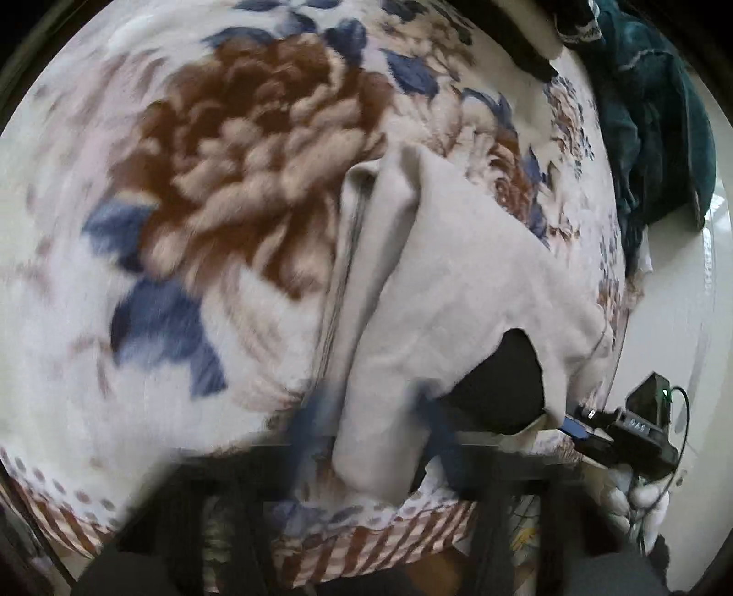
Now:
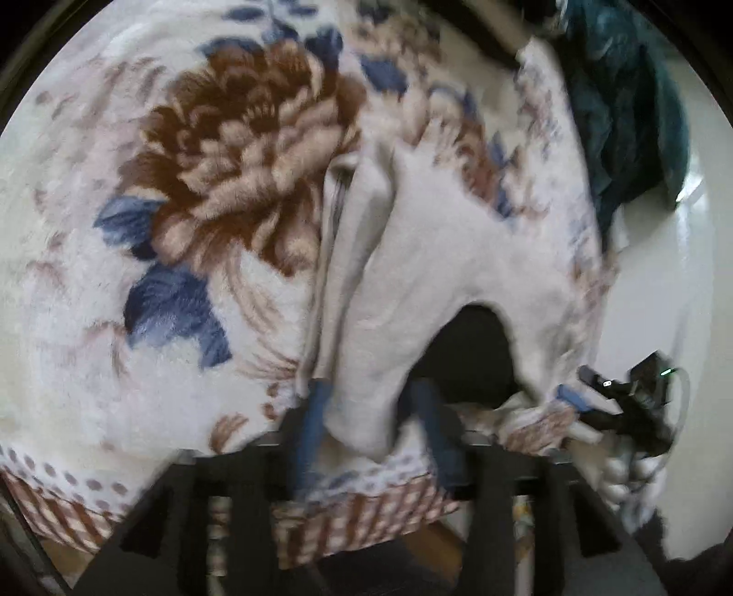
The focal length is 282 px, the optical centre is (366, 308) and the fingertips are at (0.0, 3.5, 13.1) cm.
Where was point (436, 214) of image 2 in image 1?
[468, 231]
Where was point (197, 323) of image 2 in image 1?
[188, 347]
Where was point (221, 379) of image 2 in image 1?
[214, 409]
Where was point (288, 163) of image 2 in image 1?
[299, 168]
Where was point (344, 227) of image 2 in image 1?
[364, 242]
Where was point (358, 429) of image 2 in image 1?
[368, 466]
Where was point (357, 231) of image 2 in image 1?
[379, 247]
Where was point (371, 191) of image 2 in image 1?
[395, 203]
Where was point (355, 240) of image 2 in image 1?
[376, 257]
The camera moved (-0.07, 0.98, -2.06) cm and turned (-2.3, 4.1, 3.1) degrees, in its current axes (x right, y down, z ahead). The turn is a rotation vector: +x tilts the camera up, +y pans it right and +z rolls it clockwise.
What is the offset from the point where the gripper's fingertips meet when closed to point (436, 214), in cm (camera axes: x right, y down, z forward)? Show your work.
Match in image 1: (468, 231)
Lens distortion: small
Corrected for the turn = (468, 231) rotated by (2.3, -4.1, -3.1) degrees = (442, 216)
Parallax in x = 442 - 436 = 6 px, too small to triangulate
Estimated depth ≈ 16.9 cm
Right of the camera ≈ 4.5 cm
Down from the camera ≈ -6.0 cm
From the fingertips = (right, down, depth) - fingertips = (4.5, -6.0, 16.9) - (0.0, 3.5, 13.1) = (4.5, -9.5, 3.8) cm
Between the fingers? no
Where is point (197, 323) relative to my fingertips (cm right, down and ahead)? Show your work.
Match in image 1: (188, 347)
Lens distortion: large, but it mostly cancels out here
Corrected for the turn = (188, 347) rotated by (2.3, -4.1, -3.1) degrees = (162, 348)
Parallax in x = 162 - 197 = -35 px
Pixels from centre = 162 - 366 = -204 px
Depth = (focal length · move right - pixels from centre · move ahead) / parallax = (282 · (-0.07) - (-204) · (-2.06)) / (-35) = (-19.74 - 420.24) / (-35) = -439.98 / (-35) = 12.6 cm
Right of the camera ≈ -8.7 cm
Down from the camera ≈ 0.8 cm
From the fingertips = (right, down, depth) - fingertips = (-8.7, 0.8, 12.6) - (0.0, 3.5, 13.1) = (-8.7, -2.7, -0.5) cm
Between the fingers? no
